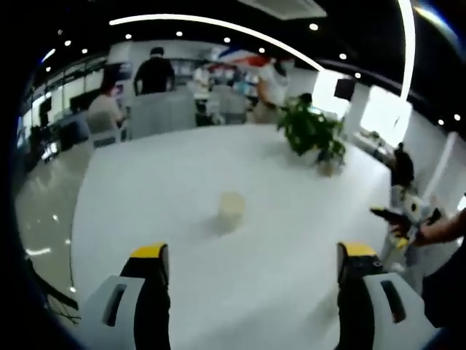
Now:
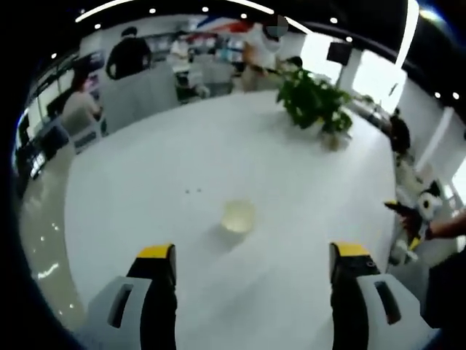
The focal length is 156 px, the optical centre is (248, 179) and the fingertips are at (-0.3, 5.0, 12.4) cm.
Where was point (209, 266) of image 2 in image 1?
[201, 250]
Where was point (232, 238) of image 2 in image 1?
[225, 231]
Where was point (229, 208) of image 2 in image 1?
[224, 201]
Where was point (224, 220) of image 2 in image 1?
[219, 213]
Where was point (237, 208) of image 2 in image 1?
[231, 201]
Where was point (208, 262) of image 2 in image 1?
[201, 247]
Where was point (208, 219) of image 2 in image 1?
[206, 216]
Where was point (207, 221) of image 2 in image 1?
[205, 217]
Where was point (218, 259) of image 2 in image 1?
[211, 245]
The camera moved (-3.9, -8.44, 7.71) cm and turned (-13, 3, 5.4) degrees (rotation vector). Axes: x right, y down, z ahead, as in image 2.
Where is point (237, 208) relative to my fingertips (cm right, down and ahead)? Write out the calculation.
Same point in image 1: (231, 201)
Lens distortion: small
Without the rotation = (231, 201) rotated by (13, -3, -5.4) degrees = (223, 167)
Disparity in y = 167 − 208 = -41 px
Pixels from centre = 167 − 179 = -12 px
Depth = (focal length × move down − pixels from centre × move ahead) / disparity = (156 × (-8.44) − (-12) × 7.71) / (-41) = (-1316.64 − (-92.52)) / (-41) = -1224.12 / (-41) = 29.9 cm
Right of the camera = (x − centre x) × depth / focal length = (237 − 248) × 29.9 / 156 = -2.1 cm
Down from the camera = (y − centre y) × depth / focal length = (208 − 179) × 29.9 / 156 = 5.6 cm
Offset = (right, down, depth) − fingertips = (-2.1, 5.6, 29.9) − (-0.3, 5.0, 12.4) = (-1.8, 0.6, 17.5) cm
Between the fingers? no
